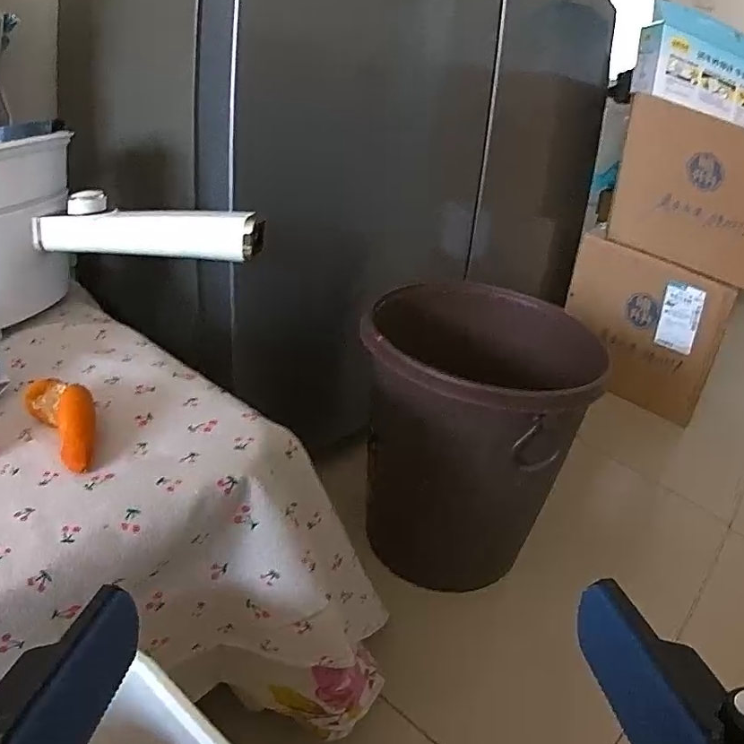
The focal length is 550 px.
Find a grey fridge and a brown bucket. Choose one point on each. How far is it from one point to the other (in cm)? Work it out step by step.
Grey fridge: at (352, 113), depth: about 51.0 cm
Brown bucket: at (478, 436), depth: about 47.1 cm
Gap across the image: about 35.7 cm
Depth gap = 51.0 - 47.1 = 3.9 cm
Straight-line distance = sqrt(gap across the image^2 + depth gap^2) = sqrt(35.7^2 + 3.9^2) = 35.9 cm
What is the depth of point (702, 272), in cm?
84.9
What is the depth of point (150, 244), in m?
0.408
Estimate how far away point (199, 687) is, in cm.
39.1
